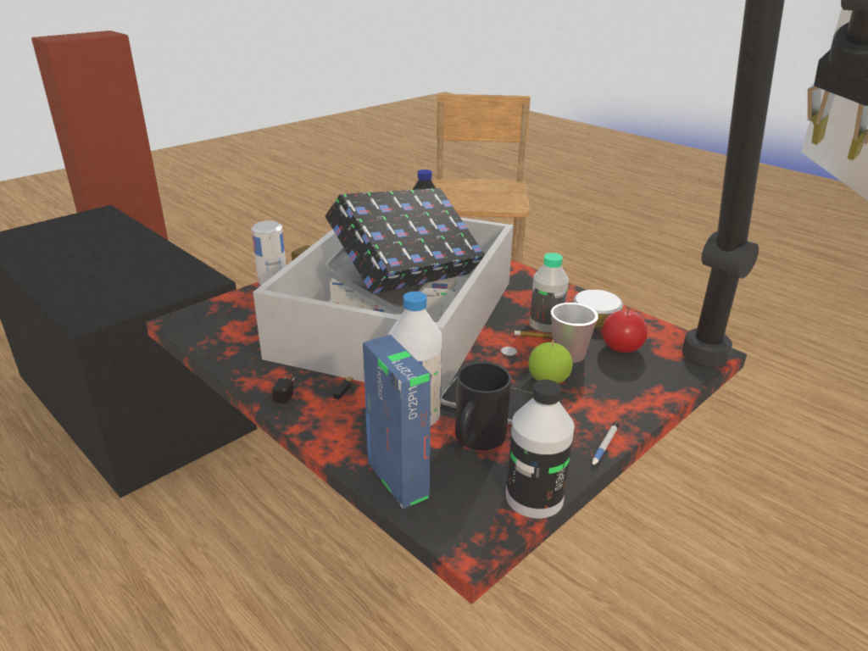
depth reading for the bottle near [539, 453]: 76.4 cm
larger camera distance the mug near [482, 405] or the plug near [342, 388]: the plug
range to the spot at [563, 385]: 104.7 cm
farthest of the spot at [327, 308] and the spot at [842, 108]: the spot at [842, 108]
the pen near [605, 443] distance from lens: 91.8 cm
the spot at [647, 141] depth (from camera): 559.2 cm
